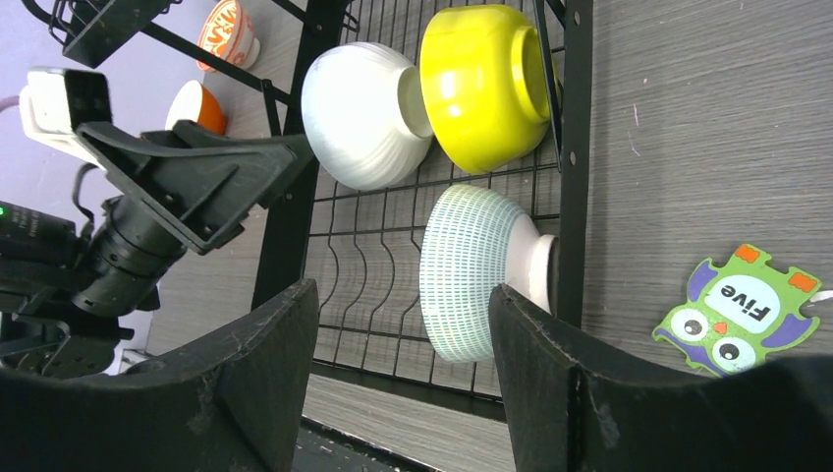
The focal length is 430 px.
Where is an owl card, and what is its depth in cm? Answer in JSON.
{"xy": [739, 322], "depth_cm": 21.5}
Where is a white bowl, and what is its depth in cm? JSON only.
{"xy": [362, 105], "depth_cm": 30.3}
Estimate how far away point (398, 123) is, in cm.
30.8
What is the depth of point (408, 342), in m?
0.367
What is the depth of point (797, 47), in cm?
23.8
